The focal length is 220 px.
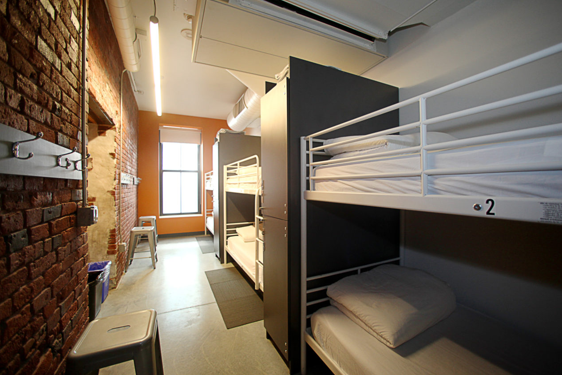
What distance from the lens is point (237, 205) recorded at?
4.10 meters

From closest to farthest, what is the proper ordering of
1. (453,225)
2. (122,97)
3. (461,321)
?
(461,321), (453,225), (122,97)

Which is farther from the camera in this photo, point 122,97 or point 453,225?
point 122,97

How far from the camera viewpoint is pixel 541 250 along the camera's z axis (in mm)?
1359

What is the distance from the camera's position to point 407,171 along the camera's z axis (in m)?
1.02

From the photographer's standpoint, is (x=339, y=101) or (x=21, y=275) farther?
(x=339, y=101)

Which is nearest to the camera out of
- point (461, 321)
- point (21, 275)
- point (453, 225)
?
point (21, 275)

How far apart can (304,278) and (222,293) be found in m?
1.70

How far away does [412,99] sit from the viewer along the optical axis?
0.96m

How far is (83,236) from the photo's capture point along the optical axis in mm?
1609

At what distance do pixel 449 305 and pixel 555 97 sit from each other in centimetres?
139

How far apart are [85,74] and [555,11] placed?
3.01 metres

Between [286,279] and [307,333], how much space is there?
0.41 meters

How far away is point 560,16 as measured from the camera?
4.29ft

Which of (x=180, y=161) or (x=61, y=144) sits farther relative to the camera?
(x=180, y=161)

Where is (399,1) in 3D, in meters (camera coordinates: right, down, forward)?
(0.90, -1.41, 1.71)

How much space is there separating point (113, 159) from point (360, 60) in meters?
3.32

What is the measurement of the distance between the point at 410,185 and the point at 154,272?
3.91 meters

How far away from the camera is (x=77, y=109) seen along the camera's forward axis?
1497 millimetres

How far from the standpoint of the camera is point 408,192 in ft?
3.32

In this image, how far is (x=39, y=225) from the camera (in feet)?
3.57

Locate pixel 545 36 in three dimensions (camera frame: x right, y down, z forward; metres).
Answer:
(1.60, -0.91, 1.37)

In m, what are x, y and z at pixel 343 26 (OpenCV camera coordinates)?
(0.57, -1.46, 2.04)
